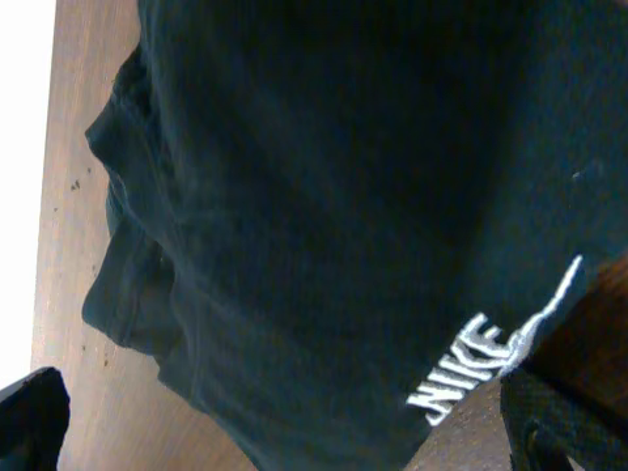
depth from camera for point (465,298)
Use centimetres. Answer: 7.7 cm.
How far is point (335,340) from where the picture was taken, in centimetres? Answer: 9.5 cm.
How far does the camera sit from point (419,332), in centimetres? Answer: 8.3 cm.
For this image, determine the depth of point (122,283). Use centimetres. Answer: 15.3 cm.
camera distance: point (310,361) less than point (626,147)? Answer: No.
